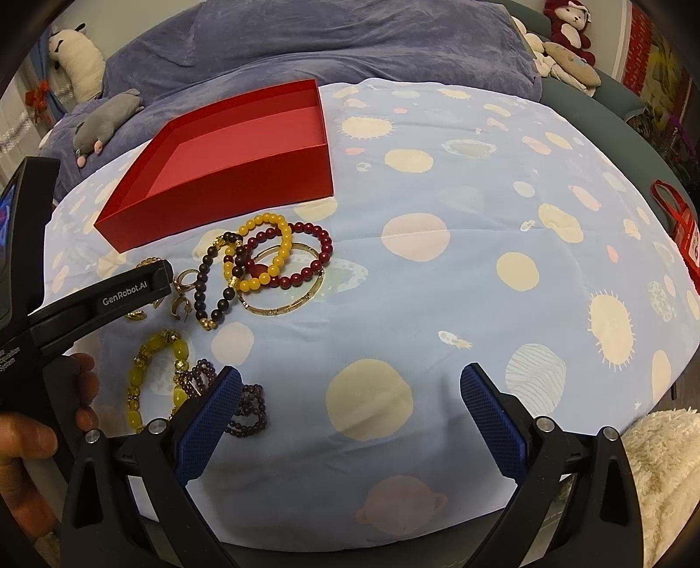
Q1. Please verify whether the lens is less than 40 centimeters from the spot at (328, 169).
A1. yes

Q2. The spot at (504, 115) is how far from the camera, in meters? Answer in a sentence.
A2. The spot at (504, 115) appears at a camera distance of 0.317 meters.

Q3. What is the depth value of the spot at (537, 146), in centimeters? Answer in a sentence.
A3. The camera is separated from the spot at (537, 146) by 26.7 centimeters.

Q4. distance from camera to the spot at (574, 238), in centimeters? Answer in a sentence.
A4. Along the camera's viewing axis, the spot at (574, 238) is 18.0 centimeters out.

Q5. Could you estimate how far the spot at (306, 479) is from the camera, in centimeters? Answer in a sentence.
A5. The camera is separated from the spot at (306, 479) by 11.4 centimeters.

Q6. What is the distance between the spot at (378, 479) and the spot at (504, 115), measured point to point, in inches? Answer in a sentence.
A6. The vector from the spot at (378, 479) to the spot at (504, 115) has a length of 19.4 inches.

